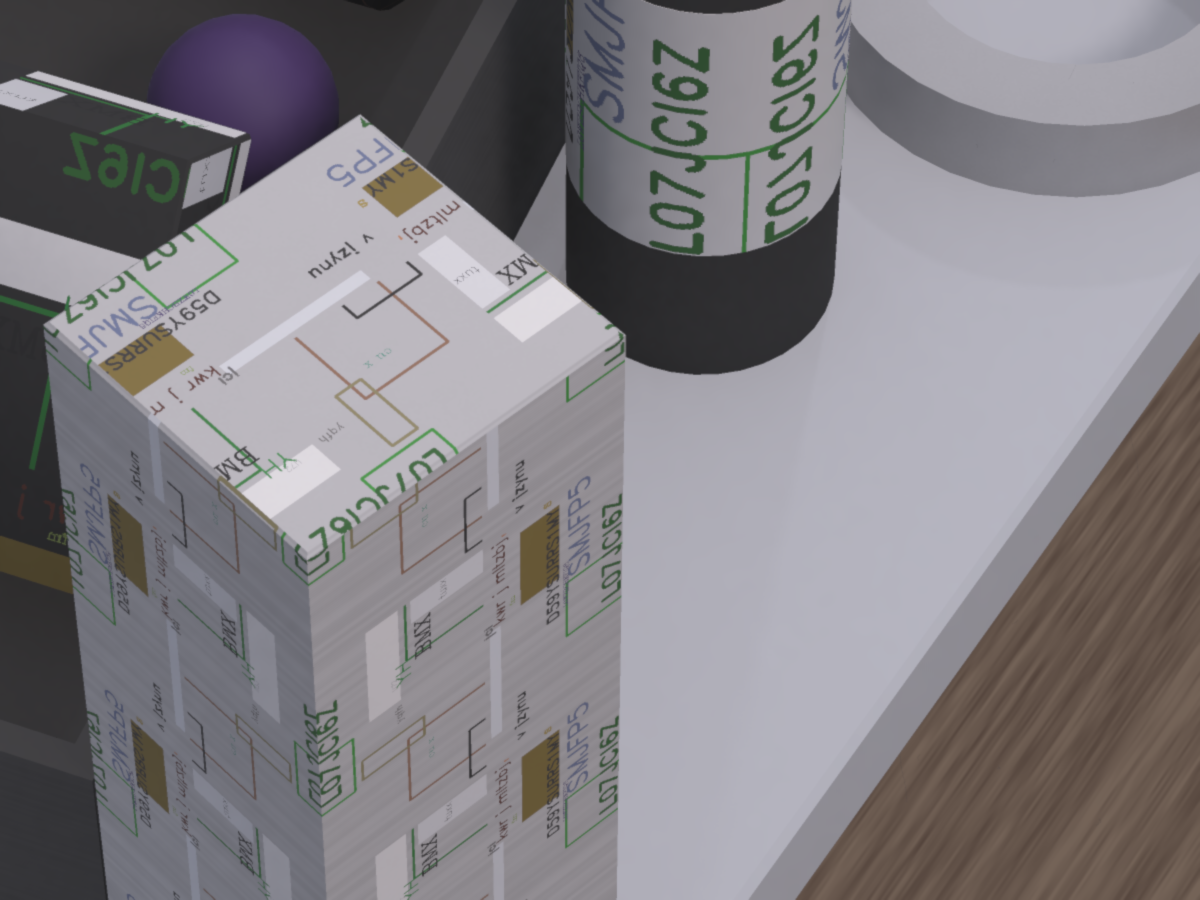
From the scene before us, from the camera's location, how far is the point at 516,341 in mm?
932

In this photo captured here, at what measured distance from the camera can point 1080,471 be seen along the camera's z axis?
3.952 feet

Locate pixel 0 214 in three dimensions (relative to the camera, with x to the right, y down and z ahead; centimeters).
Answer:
(-12.2, -4.8, 111.8)

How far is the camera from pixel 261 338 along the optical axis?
93.2 centimetres

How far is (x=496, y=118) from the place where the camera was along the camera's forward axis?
3.870 feet

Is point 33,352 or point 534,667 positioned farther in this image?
point 33,352

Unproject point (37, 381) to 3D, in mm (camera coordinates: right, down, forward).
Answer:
(-115, -14, 1123)

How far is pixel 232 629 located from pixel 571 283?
0.278 m

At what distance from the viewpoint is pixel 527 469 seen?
0.938 meters

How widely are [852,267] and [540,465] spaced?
0.291 m

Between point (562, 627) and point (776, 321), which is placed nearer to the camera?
point (562, 627)

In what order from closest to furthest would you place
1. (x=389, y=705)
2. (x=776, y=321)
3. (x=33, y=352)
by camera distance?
(x=389, y=705) → (x=33, y=352) → (x=776, y=321)

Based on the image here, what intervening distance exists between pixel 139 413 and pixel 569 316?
0.247 ft

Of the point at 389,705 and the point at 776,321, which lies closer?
the point at 389,705

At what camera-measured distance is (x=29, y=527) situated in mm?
1130

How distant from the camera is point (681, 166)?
1.147 metres

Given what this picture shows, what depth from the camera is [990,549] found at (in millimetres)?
1171

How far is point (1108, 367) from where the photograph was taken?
47.34 inches

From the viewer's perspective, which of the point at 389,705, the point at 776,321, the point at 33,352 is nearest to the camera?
the point at 389,705

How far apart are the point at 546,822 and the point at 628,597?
0.469 ft

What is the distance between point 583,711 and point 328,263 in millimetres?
113

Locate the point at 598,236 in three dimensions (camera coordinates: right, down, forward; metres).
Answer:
(0.000, -0.046, 1.180)

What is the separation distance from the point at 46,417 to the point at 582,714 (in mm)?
169
